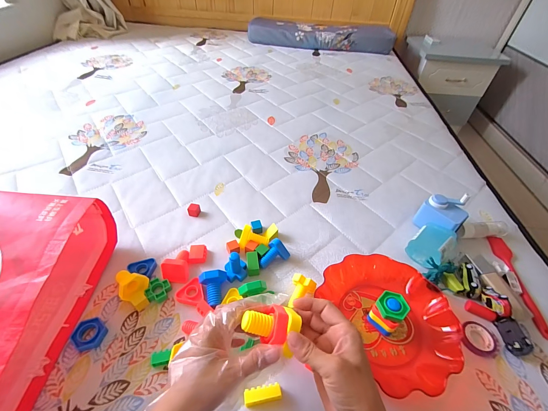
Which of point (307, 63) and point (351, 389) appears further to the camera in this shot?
point (307, 63)

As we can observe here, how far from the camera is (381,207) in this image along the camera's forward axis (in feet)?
2.000

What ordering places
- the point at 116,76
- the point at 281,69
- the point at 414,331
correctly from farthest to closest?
the point at 281,69
the point at 116,76
the point at 414,331

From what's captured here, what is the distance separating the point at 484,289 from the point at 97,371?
24.24 inches

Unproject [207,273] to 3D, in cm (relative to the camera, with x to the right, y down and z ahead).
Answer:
(-10.9, 11.2, 43.6)

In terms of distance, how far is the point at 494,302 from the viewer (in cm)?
42.5

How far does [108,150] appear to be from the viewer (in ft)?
2.291

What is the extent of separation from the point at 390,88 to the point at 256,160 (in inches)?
27.22

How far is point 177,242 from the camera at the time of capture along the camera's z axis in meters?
0.522

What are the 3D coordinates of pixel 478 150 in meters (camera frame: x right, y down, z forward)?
(1.209, -0.328, 1.571)

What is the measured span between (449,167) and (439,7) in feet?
3.618

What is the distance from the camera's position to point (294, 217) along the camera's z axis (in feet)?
1.899

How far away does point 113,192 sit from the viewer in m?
0.605

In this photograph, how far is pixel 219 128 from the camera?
807 millimetres

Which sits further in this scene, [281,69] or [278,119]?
[281,69]

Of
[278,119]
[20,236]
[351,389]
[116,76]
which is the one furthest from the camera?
[116,76]

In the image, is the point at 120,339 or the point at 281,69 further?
the point at 281,69

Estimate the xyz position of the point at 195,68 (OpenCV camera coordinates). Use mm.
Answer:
(-320, -557, 1081)

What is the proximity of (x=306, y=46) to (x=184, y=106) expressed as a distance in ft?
2.520

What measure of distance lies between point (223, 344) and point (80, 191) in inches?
21.36

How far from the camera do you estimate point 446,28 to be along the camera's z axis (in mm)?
1358

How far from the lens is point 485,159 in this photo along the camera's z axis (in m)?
1.522

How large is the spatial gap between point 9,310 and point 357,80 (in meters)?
1.205
